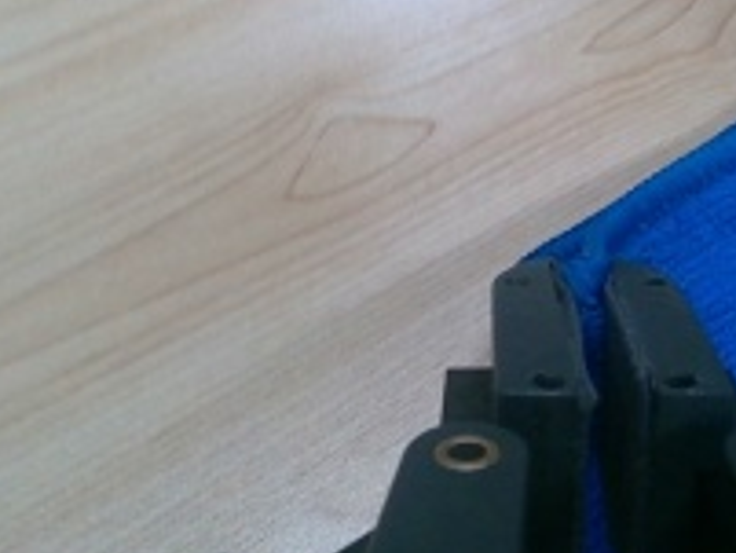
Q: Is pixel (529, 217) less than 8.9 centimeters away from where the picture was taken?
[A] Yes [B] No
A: B
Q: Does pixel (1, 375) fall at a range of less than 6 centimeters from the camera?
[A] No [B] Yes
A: A
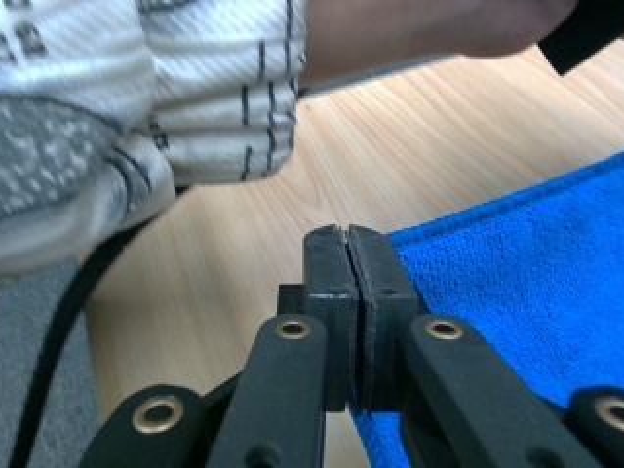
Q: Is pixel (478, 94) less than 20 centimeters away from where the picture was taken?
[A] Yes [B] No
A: B
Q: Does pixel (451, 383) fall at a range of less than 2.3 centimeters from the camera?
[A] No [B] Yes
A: A
